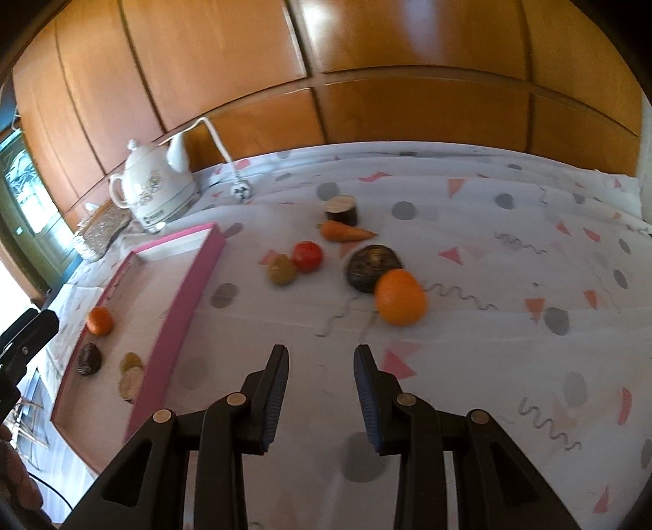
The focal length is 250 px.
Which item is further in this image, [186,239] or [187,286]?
[186,239]

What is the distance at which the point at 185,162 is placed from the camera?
1.306 feet

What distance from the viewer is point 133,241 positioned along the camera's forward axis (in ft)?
1.388

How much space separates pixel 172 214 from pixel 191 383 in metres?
0.377

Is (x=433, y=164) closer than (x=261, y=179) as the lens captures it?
Yes

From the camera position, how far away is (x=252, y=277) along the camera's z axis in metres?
0.246

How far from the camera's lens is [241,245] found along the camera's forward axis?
28.8cm

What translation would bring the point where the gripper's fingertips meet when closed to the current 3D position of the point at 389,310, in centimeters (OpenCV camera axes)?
(4.5, -1.9, 3.3)

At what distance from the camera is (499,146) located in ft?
1.031

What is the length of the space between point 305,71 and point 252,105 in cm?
12.5

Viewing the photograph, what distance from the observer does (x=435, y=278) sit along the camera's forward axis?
0.661ft

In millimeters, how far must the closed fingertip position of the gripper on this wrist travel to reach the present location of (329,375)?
44

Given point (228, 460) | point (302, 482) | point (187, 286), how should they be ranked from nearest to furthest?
1. point (228, 460)
2. point (302, 482)
3. point (187, 286)

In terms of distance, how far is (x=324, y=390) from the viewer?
15.7 cm

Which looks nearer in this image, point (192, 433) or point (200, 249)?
point (192, 433)

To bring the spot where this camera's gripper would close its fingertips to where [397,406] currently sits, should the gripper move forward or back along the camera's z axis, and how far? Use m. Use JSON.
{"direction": "back", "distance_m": 0.054}

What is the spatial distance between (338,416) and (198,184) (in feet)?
1.797

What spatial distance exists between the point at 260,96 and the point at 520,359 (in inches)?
21.05

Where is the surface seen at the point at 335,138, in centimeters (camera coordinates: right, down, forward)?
(2.9, -26.8, 40.8)

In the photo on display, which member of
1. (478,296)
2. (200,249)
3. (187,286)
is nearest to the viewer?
(478,296)

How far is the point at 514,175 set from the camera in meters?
0.273

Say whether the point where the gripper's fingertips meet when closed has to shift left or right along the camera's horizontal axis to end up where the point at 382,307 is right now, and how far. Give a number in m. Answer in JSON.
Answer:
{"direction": "right", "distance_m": 0.041}

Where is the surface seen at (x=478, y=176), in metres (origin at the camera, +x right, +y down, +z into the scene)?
(0.237, -0.161, 0.296)

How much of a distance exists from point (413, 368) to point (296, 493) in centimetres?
11.1

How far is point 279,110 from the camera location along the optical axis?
38.2cm

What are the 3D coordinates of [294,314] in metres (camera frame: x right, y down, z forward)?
(-0.021, 0.025, 0.206)

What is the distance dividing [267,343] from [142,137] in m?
0.667
